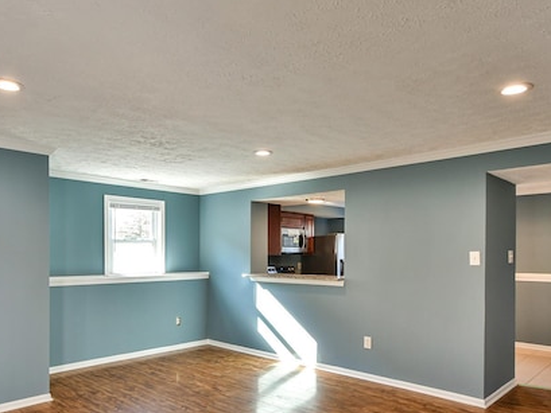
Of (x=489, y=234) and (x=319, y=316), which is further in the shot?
(x=319, y=316)

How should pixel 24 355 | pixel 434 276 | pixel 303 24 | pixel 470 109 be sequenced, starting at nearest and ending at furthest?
1. pixel 303 24
2. pixel 470 109
3. pixel 24 355
4. pixel 434 276

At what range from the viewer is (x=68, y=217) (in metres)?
5.36

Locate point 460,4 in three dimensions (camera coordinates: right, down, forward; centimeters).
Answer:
(72, -79, 189)

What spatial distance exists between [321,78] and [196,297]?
15.2 feet

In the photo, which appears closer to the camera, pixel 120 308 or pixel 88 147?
pixel 88 147

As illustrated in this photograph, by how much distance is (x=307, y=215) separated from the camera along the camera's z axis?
326 inches

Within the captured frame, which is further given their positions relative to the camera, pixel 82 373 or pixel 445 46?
pixel 82 373

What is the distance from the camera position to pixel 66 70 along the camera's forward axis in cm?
240

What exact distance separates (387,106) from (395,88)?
13.7 inches

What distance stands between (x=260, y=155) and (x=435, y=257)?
203cm

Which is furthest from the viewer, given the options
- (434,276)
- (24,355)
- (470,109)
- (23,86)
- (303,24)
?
(434,276)

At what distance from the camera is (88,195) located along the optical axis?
556 centimetres

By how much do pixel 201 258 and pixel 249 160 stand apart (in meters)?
2.57

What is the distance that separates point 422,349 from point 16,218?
4.13 meters

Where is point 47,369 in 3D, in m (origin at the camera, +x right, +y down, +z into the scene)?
(-2.20, 1.57, 3.96)

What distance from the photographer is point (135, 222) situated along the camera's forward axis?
20.1 ft

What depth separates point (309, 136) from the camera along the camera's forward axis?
3875 millimetres

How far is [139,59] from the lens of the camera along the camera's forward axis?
7.54ft

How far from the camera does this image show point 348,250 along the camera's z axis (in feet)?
16.9

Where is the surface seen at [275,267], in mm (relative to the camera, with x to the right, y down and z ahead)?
(-13, 1061, 7532)

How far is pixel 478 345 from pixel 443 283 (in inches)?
25.3

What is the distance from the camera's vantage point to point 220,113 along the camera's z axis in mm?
3199
